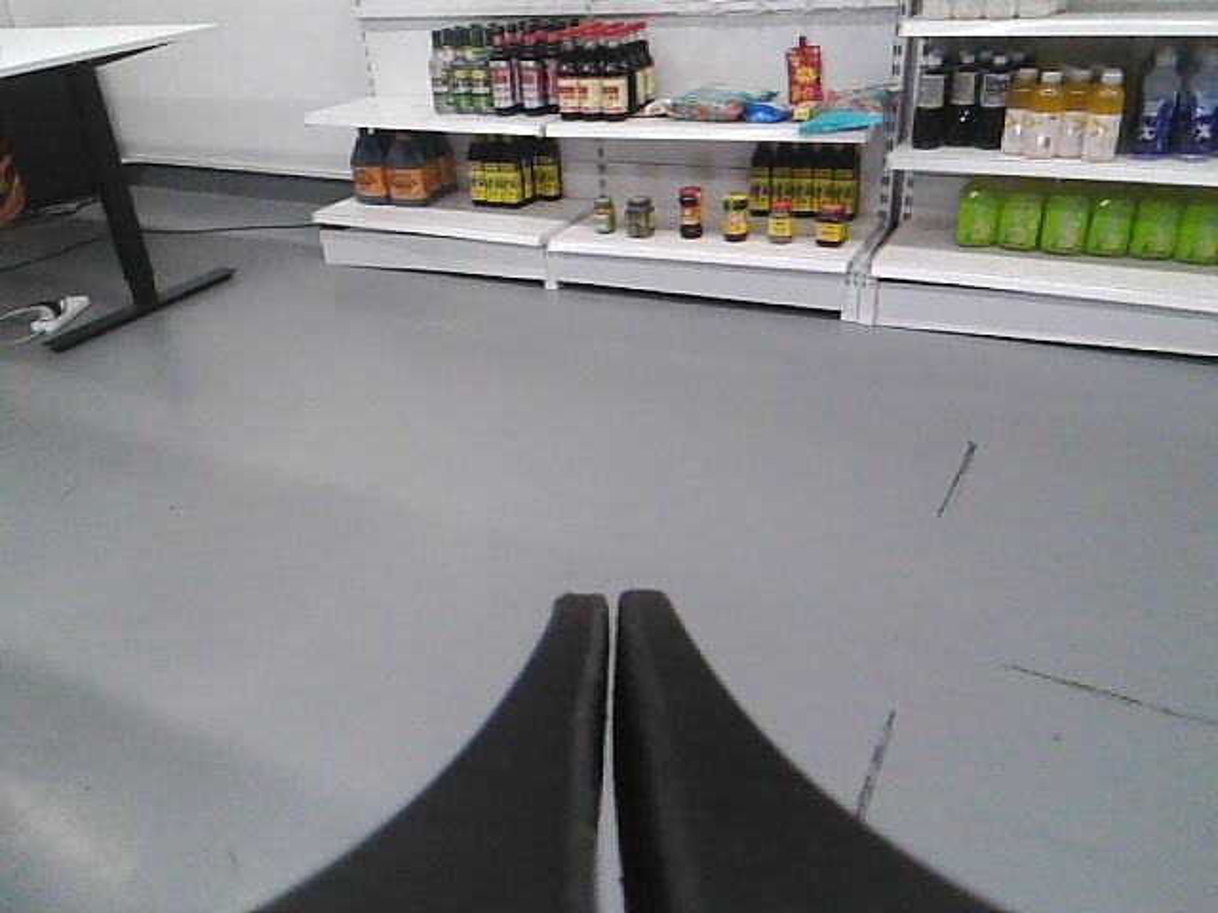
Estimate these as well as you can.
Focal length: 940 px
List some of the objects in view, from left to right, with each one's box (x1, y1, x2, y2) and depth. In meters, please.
1. white shelf: [304, 95, 556, 137]; 3.078 m
2. white shelf: [314, 192, 592, 247]; 3.041 m
3. white shelf: [544, 118, 874, 145]; 2.560 m
4. small glass jar: [594, 196, 617, 234]; 2.784 m
5. small glass jar: [626, 196, 655, 238]; 2.673 m
6. small glass jar: [678, 185, 704, 240]; 2.622 m
7. small glass jar: [723, 192, 750, 242]; 2.580 m
8. small glass jar: [767, 200, 796, 243]; 2.569 m
9. red snack bag: [786, 36, 822, 105]; 2.555 m
10. small glass jar: [815, 204, 849, 247]; 2.504 m
11. white shelf: [872, 221, 1218, 316]; 2.229 m
12. white shelf: [889, 143, 1218, 186]; 2.250 m
13. green bottle: [955, 179, 1003, 247]; 2.365 m
14. orange juice bottle: [1024, 70, 1066, 160]; 2.132 m
15. orange juice bottle: [1081, 68, 1125, 162]; 2.057 m
16. green bottle: [1085, 185, 1136, 257]; 2.251 m
17. green bottle: [1129, 188, 1182, 259]; 2.219 m
18. green bottle: [1174, 192, 1218, 264]; 2.201 m

